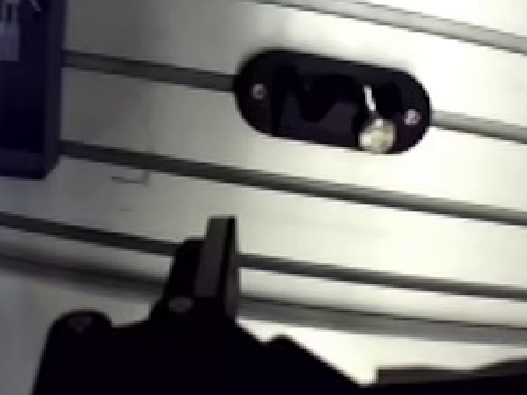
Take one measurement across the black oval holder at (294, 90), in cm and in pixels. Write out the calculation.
Actual span ≈ 10.4 cm
Edges: (234, 86), (430, 118)
Apparent span = √((430 − 234)² + (118 − 86)²) = 199 px
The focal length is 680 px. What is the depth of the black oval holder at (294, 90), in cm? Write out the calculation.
Distance = focal length × actual span / apparent span = 680 × 10.4 / 199 = 35.5 cm
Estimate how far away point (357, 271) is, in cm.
39.4
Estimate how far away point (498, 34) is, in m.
0.36
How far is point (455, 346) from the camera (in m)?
0.39
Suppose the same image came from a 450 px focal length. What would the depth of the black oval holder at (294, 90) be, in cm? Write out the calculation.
Distance = focal length × actual span / apparent span = 450 × 10.4 / 199 = 23.5 cm
